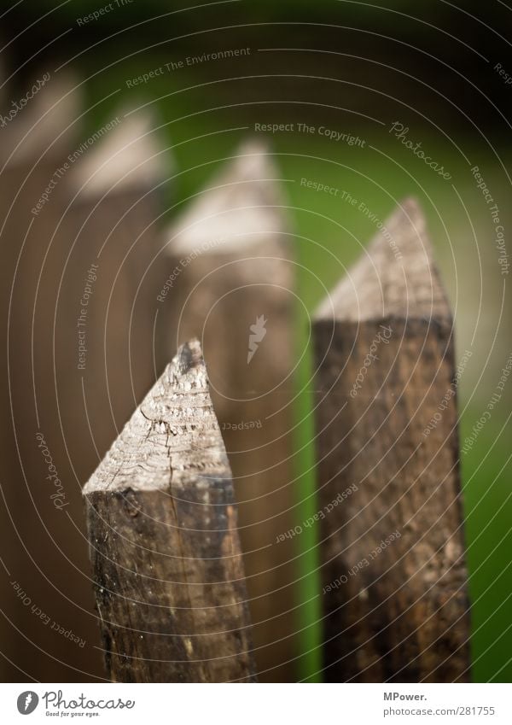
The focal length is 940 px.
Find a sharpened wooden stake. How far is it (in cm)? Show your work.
Pixel: (248, 372)
Opposite edges: (240, 146), (282, 680)
Size in pixels = √((282 − 240)² + (680 − 146)²) = 536 px
Real size ≈ 30.0 cm
Depth = focal length × real size ÷ size in pixels = 940 × 30.0 ÷ 536 = 52.6 cm
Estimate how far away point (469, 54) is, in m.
0.535
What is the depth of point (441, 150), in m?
0.538
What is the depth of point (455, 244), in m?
0.543
